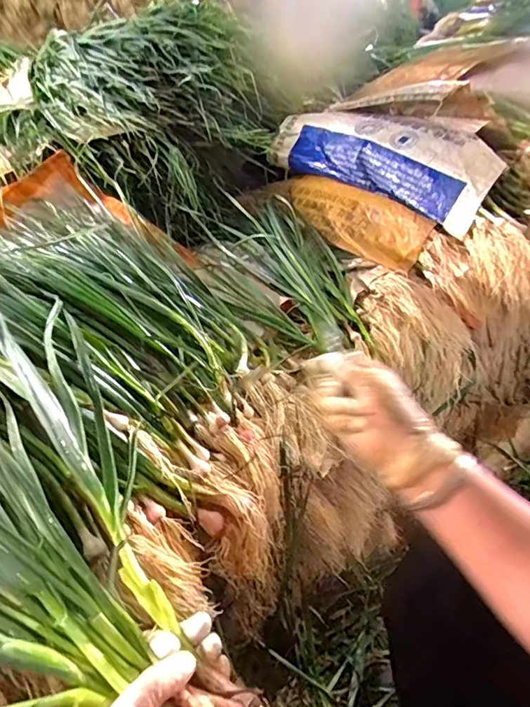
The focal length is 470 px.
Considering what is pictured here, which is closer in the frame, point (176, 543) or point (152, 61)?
point (176, 543)

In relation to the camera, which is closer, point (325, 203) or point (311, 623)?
point (311, 623)

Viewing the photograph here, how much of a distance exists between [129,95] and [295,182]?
41.6 cm

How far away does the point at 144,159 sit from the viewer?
3.293ft

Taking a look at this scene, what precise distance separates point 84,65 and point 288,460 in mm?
1038

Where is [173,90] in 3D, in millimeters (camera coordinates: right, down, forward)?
(-208, -598, 1063)

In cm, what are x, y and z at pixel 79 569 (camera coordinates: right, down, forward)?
(-13.3, 15.5, 33.1)

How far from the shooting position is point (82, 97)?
1091 mm

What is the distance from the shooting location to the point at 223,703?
0.28 metres

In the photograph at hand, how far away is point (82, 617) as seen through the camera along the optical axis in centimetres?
31.2

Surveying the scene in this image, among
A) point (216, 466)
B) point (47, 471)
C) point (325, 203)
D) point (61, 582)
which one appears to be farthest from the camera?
point (325, 203)

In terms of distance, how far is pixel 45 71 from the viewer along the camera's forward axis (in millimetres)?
1179

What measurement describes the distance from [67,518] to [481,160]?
3.035ft

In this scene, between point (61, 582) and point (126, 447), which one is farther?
point (126, 447)

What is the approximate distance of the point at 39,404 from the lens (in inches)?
15.48

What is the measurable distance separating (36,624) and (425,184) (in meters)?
0.93

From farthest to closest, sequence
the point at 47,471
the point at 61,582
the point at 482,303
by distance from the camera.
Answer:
1. the point at 482,303
2. the point at 47,471
3. the point at 61,582

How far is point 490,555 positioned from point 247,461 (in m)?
0.26

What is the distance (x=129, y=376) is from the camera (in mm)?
539

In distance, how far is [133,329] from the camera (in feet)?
2.03

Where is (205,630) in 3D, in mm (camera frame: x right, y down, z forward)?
(-39, 181, 303)

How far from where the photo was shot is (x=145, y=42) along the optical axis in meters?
1.08

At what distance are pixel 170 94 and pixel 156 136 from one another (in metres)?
0.11
